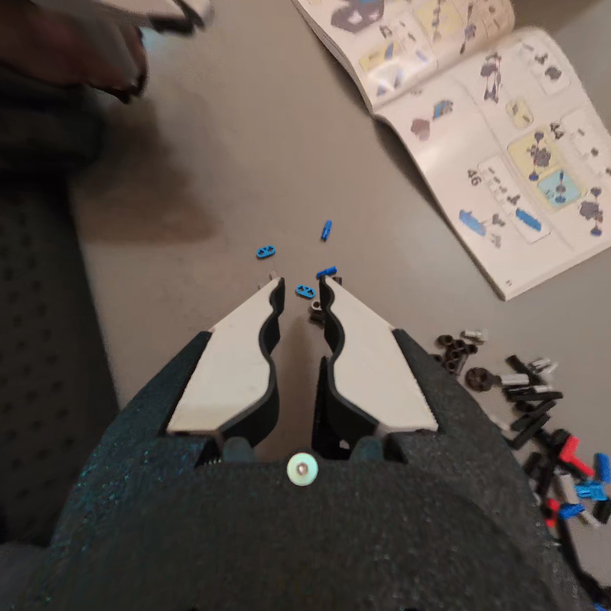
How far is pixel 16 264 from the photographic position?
0.715 feet

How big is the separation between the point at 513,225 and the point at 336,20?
231mm

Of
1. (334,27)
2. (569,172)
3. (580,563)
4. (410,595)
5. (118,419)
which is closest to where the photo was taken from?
(410,595)

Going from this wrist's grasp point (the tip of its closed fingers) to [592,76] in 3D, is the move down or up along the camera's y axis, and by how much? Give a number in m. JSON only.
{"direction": "up", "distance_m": 0.162}

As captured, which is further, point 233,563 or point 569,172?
point 569,172

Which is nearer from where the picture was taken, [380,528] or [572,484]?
[380,528]

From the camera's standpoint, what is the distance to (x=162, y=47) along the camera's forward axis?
0.846 feet

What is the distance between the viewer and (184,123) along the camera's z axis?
0.242m

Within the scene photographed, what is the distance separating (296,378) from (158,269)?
0.501ft

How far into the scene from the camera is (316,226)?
0.695 feet

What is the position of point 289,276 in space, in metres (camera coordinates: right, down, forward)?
(-0.013, -0.024, 0.208)

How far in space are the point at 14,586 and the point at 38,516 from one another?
3.6 cm

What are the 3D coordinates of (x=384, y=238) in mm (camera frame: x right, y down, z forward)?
(63, -53, 203)

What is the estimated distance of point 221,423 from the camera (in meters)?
0.064

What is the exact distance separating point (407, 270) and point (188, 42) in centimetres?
31.0

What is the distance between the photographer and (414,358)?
3.24 inches

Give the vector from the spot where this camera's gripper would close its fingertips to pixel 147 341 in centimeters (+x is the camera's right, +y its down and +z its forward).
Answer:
(-13.2, 4.6, 6.3)

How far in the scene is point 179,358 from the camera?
83mm

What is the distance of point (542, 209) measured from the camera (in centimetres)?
18.8

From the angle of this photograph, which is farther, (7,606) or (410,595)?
(7,606)

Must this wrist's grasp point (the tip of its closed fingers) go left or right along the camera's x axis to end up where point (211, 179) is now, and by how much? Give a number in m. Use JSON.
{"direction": "left", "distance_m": 0.083}

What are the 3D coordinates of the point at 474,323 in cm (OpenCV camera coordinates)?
(12.2, 1.3, 18.5)

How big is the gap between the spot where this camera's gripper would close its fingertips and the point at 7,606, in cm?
27.6

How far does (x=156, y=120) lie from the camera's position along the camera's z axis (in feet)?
0.809

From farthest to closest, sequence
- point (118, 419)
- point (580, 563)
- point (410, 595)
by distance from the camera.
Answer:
point (580, 563) → point (118, 419) → point (410, 595)

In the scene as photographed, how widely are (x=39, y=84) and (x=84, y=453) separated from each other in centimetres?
27.2

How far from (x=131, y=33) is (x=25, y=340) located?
0.237 meters
